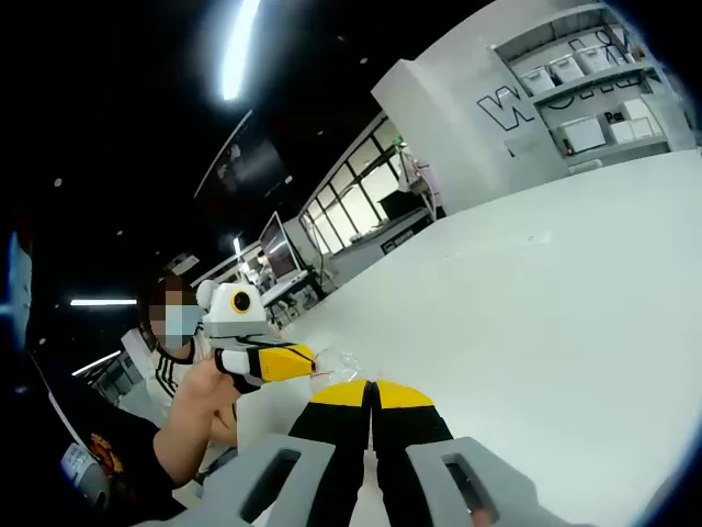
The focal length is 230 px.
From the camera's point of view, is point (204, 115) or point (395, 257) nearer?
point (395, 257)

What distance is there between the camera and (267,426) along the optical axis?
0.874 ft

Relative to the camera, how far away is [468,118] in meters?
2.004

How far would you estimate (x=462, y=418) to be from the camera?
0.505 feet

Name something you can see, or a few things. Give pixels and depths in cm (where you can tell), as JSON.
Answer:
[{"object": "bag", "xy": [342, 367]}, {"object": "white table", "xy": [550, 286], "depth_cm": 23.0}]

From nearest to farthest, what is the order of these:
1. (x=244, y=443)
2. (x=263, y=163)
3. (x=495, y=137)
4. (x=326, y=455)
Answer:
(x=326, y=455), (x=244, y=443), (x=263, y=163), (x=495, y=137)

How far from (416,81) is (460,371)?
300.3 centimetres

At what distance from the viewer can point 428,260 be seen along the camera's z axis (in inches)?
25.38

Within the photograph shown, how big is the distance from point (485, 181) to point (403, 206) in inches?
61.33

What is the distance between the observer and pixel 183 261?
4.036 metres

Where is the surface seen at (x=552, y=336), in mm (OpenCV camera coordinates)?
(185, 62, 165)

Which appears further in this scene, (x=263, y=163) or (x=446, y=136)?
(x=446, y=136)

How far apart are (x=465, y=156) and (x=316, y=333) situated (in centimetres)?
259.2

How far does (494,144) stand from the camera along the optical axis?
2.022 m

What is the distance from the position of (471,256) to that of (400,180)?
236.8 centimetres

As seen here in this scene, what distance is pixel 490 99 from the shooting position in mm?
1751

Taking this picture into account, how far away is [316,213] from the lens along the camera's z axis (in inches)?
224.30

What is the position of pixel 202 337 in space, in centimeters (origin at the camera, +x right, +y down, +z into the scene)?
(-51.6, 20.5, 59.1)
